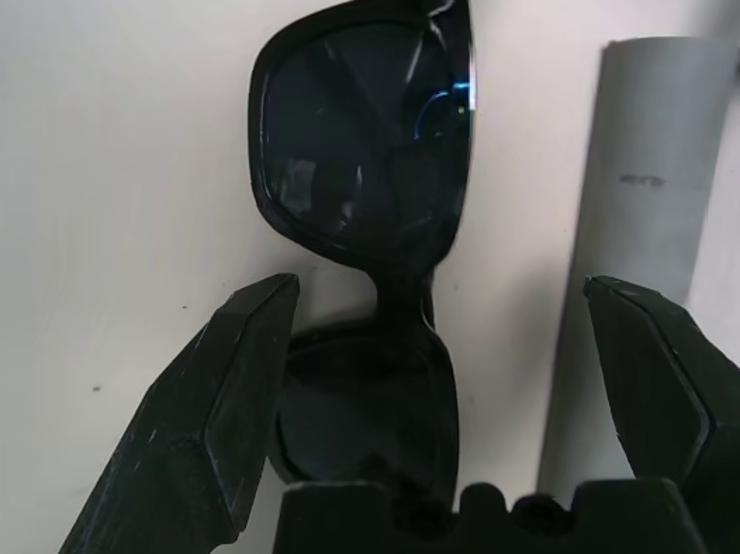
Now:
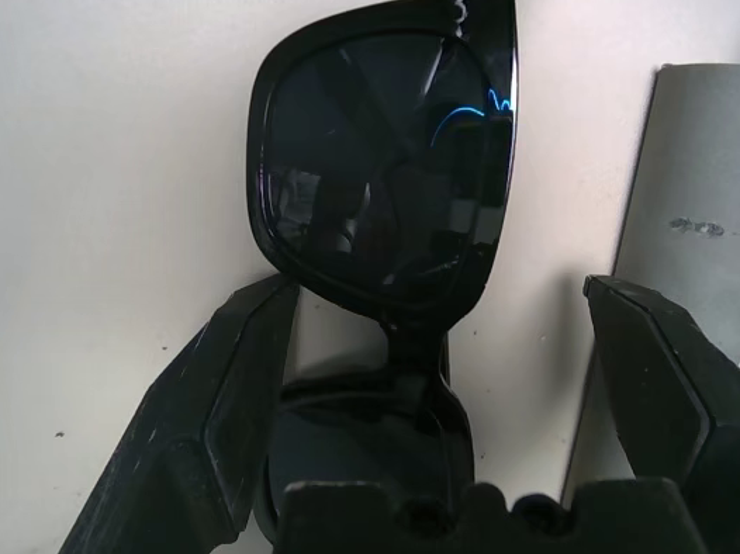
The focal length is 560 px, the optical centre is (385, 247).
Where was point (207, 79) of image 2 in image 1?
[212, 68]
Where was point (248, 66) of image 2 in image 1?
[247, 56]
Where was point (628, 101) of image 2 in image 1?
[580, 75]
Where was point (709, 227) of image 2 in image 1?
[652, 179]
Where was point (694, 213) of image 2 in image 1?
[639, 168]
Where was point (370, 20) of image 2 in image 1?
[349, 12]
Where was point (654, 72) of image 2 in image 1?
[602, 48]
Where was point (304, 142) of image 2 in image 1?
[297, 119]
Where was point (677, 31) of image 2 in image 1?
[620, 11]
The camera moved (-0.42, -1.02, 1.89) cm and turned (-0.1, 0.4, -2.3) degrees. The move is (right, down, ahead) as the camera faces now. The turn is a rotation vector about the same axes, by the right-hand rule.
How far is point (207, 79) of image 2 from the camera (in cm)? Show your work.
Same point in image 1: (212, 68)
Lens distortion: small
Corrected for the turn = (212, 68) rotated by (0.1, -0.4, 2.3) degrees = (215, 60)
Shift in y = 60 - 79 = -19 px
Pixels from centre = 60 - 247 = -187 px
Depth = (focal length * move down - pixels from centre * move ahead) / shift = (560 * (-1.02) - (-187) * 1.89) / (-19) = (-571.2 - (-353.43)) / (-19) = -217.77 / (-19) = 11.5 cm
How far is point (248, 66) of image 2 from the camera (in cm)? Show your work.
Same point in image 1: (247, 56)
Lens distortion: small
Corrected for the turn = (247, 56) rotated by (0.1, -0.4, 2.3) degrees = (251, 49)
Shift in y = 49 - 66 = -17 px
Pixels from centre = 49 - 247 = -198 px
Depth = (focal length * move down - pixels from centre * move ahead) / shift = (560 * (-1.02) - (-198) * 1.89) / (-17) = (-571.2 - (-374.22)) / (-17) = -196.98 / (-17) = 11.6 cm
